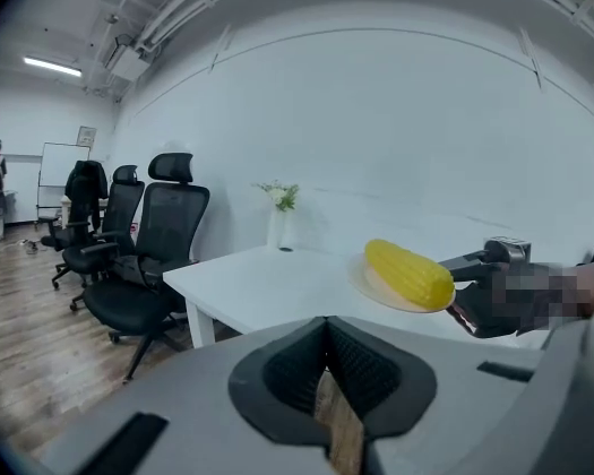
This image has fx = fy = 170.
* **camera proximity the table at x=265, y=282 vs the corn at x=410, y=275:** corn
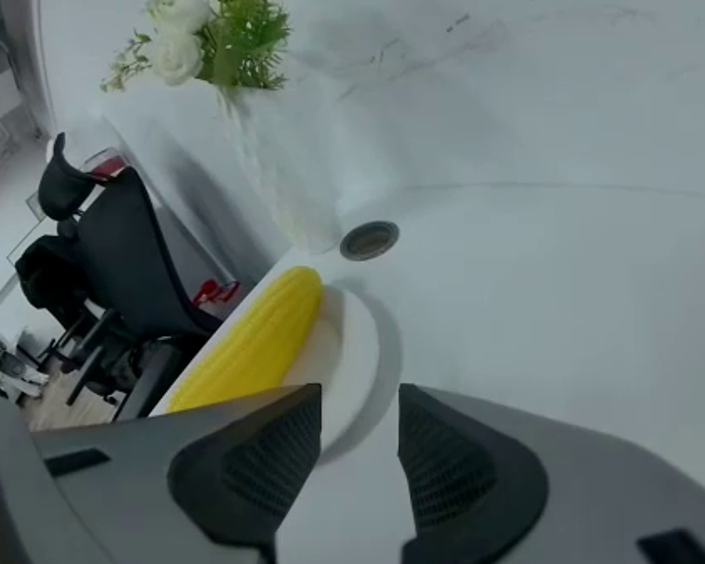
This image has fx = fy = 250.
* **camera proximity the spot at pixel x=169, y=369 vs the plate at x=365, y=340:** plate at x=365, y=340
